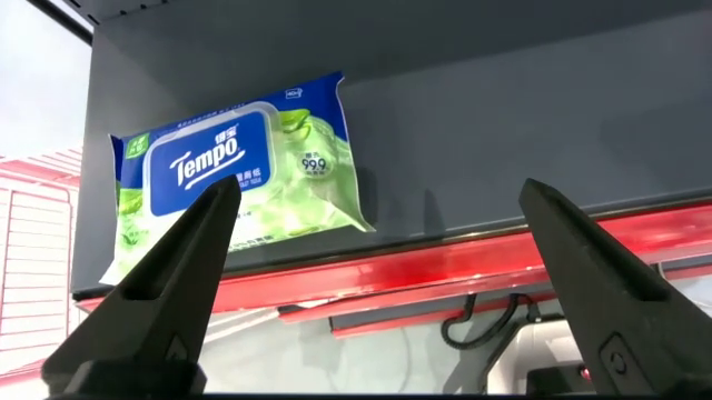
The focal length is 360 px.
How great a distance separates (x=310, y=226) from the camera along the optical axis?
239 millimetres

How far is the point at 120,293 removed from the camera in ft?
0.259

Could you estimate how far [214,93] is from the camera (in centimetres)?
31.9

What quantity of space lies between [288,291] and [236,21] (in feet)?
0.815

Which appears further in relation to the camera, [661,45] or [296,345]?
[296,345]

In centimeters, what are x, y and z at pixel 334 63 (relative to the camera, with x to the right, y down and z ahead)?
(-1.7, -11.7, 30.4)

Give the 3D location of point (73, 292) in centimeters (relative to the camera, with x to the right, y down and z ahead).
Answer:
(-23.1, 7.3, 29.8)

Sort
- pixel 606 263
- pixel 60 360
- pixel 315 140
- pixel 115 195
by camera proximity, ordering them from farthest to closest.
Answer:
pixel 115 195 → pixel 315 140 → pixel 606 263 → pixel 60 360

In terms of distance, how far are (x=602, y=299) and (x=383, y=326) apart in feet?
3.078

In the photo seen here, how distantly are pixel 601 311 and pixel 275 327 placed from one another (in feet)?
3.966

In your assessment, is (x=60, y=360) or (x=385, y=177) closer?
(x=60, y=360)

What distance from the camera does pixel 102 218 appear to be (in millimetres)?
308

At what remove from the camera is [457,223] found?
10.02 inches

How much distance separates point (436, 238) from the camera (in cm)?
25.5

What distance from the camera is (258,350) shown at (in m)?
1.183

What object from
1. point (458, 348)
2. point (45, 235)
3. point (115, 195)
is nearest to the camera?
point (115, 195)

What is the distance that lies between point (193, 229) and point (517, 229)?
0.216 metres

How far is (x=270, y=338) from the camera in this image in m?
1.185

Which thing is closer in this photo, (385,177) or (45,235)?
(385,177)

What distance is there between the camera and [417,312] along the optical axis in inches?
37.11

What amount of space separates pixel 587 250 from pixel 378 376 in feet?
3.731

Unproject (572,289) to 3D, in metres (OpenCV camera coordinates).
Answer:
(0.058, 0.023, 0.097)

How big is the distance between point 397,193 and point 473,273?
8.6 cm
